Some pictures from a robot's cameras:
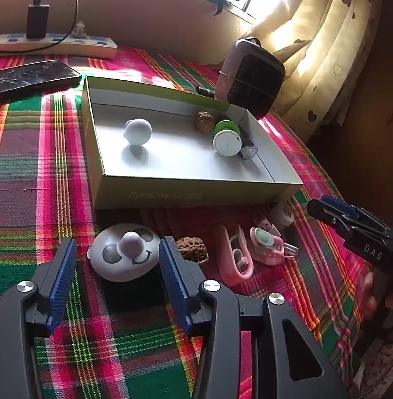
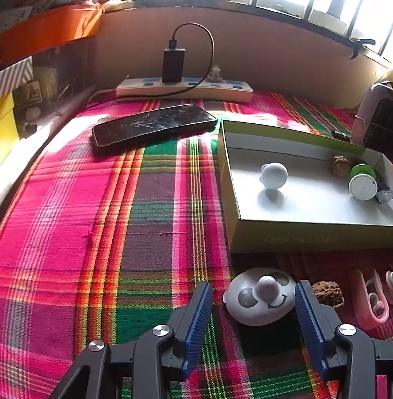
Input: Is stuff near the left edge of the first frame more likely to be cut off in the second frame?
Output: no
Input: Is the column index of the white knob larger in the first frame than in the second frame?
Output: no
